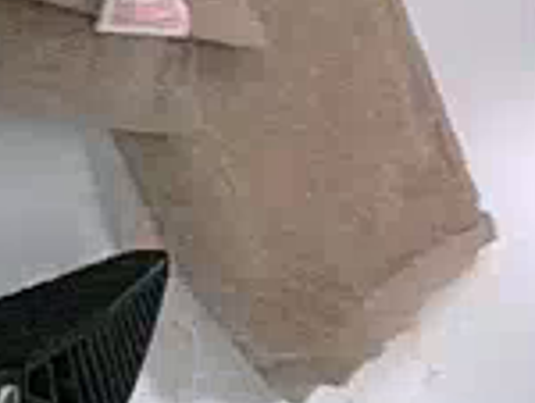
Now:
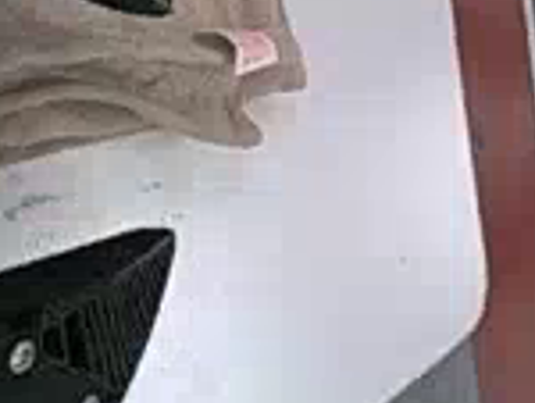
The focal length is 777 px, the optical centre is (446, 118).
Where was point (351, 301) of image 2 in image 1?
out of view
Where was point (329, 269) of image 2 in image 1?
out of view
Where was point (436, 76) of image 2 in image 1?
out of view
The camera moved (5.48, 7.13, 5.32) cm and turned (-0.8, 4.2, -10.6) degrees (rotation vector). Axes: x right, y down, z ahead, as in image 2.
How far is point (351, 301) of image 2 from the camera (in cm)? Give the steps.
Match in image 1: out of view, so can't triangulate
Depth ≈ 38.5 cm
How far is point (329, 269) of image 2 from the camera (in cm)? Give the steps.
Match in image 1: out of view, so can't triangulate
Depth ≈ 37.2 cm
